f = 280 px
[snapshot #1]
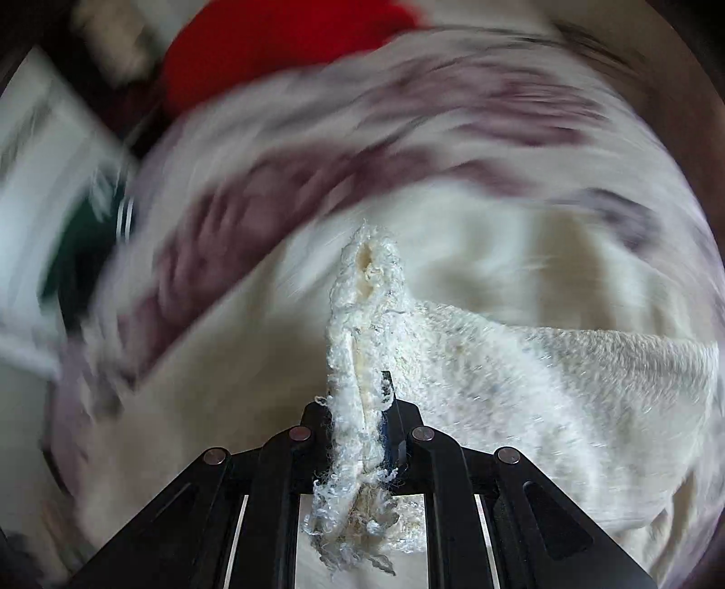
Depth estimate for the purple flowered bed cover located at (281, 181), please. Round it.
0.21 m
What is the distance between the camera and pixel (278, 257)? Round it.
0.17 m
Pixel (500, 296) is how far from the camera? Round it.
0.14 m
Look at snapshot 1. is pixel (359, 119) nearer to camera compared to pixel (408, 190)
No
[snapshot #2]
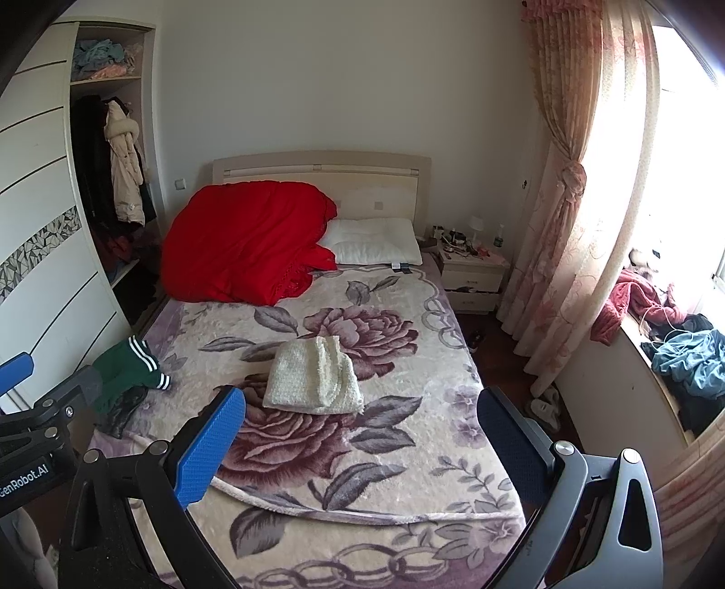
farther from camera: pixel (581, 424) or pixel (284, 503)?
Pixel (581, 424)
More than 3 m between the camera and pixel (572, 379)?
No
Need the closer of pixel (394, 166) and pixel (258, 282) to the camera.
Pixel (258, 282)
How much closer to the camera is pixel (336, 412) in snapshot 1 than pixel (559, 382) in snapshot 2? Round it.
1.15 m
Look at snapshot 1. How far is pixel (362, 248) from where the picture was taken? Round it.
0.11 m
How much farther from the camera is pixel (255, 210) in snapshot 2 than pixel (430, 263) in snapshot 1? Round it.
1.07 m
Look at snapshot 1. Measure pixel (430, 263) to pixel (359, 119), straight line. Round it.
0.18 m
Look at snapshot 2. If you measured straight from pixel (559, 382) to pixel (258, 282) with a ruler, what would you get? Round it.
1.63 m
